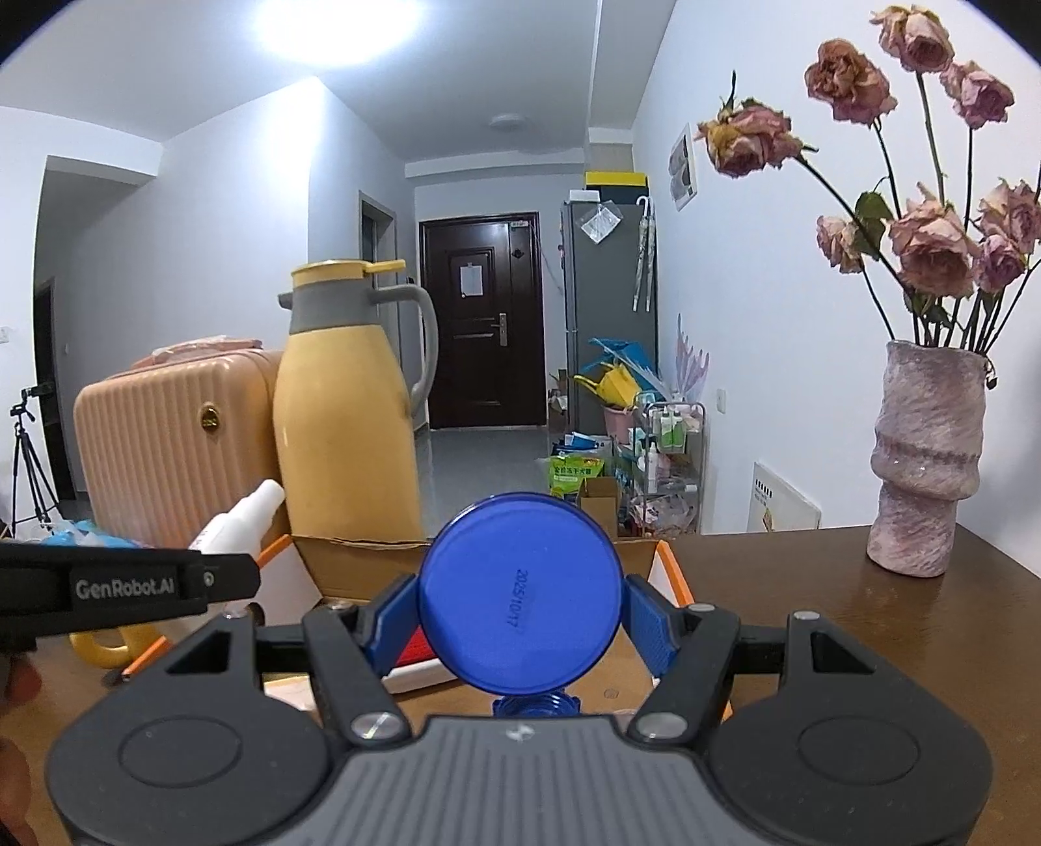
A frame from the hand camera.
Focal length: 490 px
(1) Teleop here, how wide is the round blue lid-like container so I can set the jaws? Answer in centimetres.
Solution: 5.9cm
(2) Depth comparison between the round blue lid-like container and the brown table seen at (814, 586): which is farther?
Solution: The brown table, by depth.
